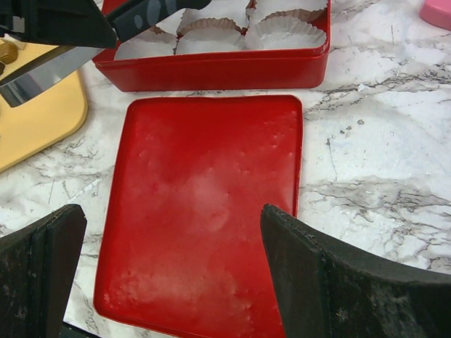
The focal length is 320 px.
[request] To tow the yellow tray @ (33,125) closer to the centre of the photo, which side of it should the rope be tied to, left or right?
[reply] right
[request] Which image half, left or right, should the arm drop a lid in so it is on the other side from the part of the yellow tray @ (33,125)?
[reply] right
